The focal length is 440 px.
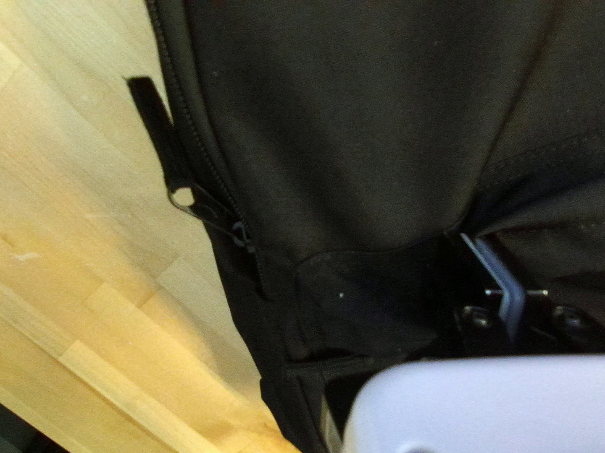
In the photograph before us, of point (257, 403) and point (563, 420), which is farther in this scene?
point (257, 403)

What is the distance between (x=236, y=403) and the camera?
363 millimetres

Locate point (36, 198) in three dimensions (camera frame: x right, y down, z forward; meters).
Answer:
(-0.189, -0.020, 0.310)

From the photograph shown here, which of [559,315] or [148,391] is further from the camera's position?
[148,391]

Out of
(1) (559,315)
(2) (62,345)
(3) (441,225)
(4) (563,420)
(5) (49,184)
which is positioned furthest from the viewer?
(2) (62,345)

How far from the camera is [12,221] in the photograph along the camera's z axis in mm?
316

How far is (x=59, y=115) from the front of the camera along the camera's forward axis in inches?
11.50

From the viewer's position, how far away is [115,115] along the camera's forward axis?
0.956ft

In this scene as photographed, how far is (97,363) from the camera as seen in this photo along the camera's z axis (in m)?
0.353

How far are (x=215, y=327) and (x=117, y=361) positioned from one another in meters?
0.088

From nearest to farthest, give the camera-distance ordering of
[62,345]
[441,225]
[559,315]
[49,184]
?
[559,315]
[441,225]
[49,184]
[62,345]

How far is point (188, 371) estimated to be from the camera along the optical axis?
354 millimetres

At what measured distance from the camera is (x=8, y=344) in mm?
349

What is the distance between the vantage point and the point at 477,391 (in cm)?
7.5

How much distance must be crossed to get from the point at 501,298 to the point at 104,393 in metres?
0.348

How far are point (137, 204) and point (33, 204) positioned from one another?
75 mm

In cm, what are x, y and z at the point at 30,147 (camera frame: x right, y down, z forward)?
(-18.6, -5.4, 29.9)

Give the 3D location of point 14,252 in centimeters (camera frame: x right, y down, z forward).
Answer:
(-21.4, 2.0, 32.4)

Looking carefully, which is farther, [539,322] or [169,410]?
[169,410]

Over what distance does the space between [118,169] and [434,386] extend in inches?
11.00

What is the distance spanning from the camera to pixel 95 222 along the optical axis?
315 mm

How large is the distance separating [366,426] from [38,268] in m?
0.330
